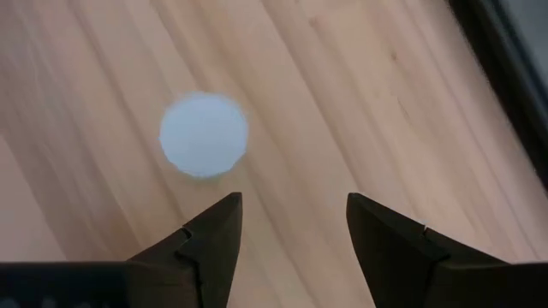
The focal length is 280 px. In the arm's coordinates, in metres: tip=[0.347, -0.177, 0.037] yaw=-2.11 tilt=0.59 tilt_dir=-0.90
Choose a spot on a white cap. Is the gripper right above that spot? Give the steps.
White cap: pixel (204, 135)
Spot straight below the gripper: (273, 204)
Gap right in the picture ~ -0.038 m
Gap up in the picture ~ 0.020 m
Picture right, in the arm's axes = (cos(yaw), sin(yaw)) = (cos(-2.11), sin(-2.11)) = (-0.513, -0.858)
Picture up, in the arm's axes = (-sin(yaw), cos(yaw)) = (0.858, -0.513)
Move = gap right * picture right + gap up * picture up = -0.038 * (-0.513, -0.858) + 0.020 * (0.858, -0.513) = (0.037, 0.022) m
Goal = tip + move = (0.347, -0.177) + (0.037, 0.022) = (0.384, -0.155) m
Distance to move = sqrt(0.037**2 + 0.022**2) = 0.043 m
Lined up (within 0.02 m)? 0.043 >= 0.02, so no
